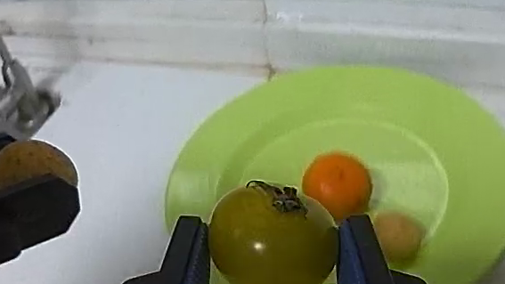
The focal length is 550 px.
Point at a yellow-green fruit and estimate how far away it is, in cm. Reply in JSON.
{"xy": [272, 240], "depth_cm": 11.1}
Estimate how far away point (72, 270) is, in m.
0.326
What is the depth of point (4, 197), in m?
0.126
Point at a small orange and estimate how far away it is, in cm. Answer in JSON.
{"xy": [336, 180], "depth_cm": 30.9}
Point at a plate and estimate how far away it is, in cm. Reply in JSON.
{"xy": [440, 160], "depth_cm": 34.4}
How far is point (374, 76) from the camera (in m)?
0.406
